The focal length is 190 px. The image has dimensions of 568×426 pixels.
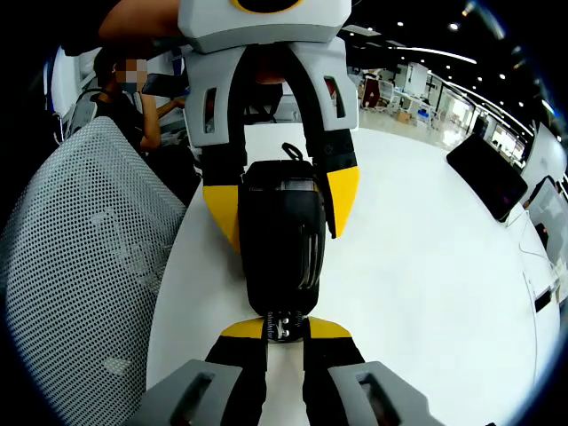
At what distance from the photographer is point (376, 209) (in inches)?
7.88

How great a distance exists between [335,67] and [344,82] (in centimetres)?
1.2

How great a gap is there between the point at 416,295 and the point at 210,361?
0.541 ft

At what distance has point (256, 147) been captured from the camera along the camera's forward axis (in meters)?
0.312

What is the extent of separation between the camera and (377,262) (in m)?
0.155

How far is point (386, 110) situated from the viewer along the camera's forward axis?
2.564 metres

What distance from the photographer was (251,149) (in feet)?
1.008

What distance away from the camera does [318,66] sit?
0.075 m

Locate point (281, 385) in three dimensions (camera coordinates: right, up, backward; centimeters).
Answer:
(-0.3, -10.6, -9.1)

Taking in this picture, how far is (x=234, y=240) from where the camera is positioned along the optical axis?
11.6 cm

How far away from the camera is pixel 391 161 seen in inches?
11.27

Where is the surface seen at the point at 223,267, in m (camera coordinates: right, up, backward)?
(-0.053, -0.036, -0.152)

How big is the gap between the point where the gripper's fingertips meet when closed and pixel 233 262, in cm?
6.5

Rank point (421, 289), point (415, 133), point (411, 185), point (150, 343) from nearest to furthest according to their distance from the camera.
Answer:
1. point (150, 343)
2. point (421, 289)
3. point (411, 185)
4. point (415, 133)

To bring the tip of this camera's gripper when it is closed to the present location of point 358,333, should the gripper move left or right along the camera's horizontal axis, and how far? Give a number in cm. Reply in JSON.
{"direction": "right", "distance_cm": 4.9}

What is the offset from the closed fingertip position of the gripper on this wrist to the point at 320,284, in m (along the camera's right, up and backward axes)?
(0.024, 0.015, -0.017)

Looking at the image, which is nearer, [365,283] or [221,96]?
[221,96]

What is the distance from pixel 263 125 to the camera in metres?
0.400

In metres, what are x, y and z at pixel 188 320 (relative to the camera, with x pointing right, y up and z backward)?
(-0.075, -0.074, -0.118)

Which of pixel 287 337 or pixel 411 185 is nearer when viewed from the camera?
pixel 287 337

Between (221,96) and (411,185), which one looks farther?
(411,185)

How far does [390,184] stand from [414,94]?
4.632m

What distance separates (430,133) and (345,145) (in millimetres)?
3897

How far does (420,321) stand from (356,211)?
0.133m

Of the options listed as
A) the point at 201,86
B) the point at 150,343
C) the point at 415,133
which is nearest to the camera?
the point at 201,86

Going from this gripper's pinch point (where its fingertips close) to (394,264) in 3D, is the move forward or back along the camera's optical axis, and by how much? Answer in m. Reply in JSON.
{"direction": "forward", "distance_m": 0.027}

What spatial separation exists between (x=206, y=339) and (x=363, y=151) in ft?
1.156
